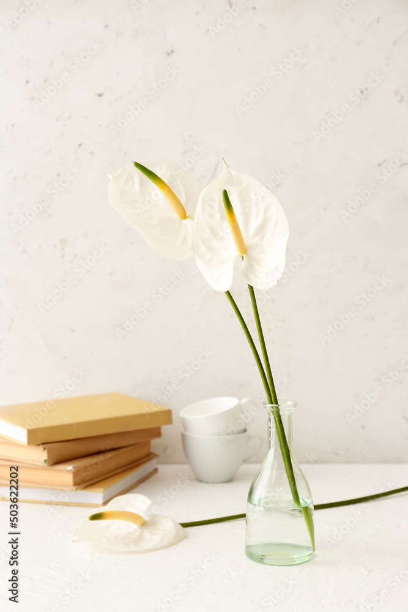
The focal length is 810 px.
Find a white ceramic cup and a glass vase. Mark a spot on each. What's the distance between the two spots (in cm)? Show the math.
White ceramic cup: pixel (218, 455), depth ≈ 128.3 cm
Glass vase: pixel (279, 500), depth ≈ 97.0 cm
Offset across the image ≈ 6.8 cm
Depth offset = 128.3 - 97.0 = 31.3 cm
Total distance = √(offset across the image² + depth offset²) = √(6.8² + 31.3²) = 32.0 cm
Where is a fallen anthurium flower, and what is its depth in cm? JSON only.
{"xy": [129, 527], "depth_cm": 105.5}
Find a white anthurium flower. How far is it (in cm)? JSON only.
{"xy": [240, 232], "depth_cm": 92.1}
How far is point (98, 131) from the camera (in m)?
1.428
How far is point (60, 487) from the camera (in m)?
1.195
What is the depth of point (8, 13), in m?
1.432
